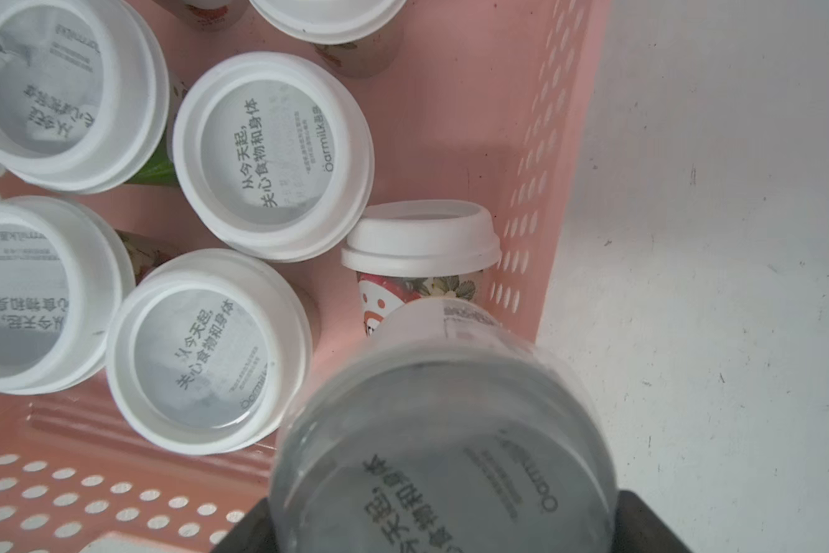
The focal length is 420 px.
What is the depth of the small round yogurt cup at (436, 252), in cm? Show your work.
Physical size: about 6.3 cm
Edges: (356, 273), (498, 237)
Size in the image = sqrt((498 - 356)^2 + (273 - 237)^2) = 146 px
Depth = focal length * physical size / size in the image = 420 * 6.3 / 146 = 18.1 cm
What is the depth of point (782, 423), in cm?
23.7
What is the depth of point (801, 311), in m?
0.235
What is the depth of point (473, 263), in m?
0.174
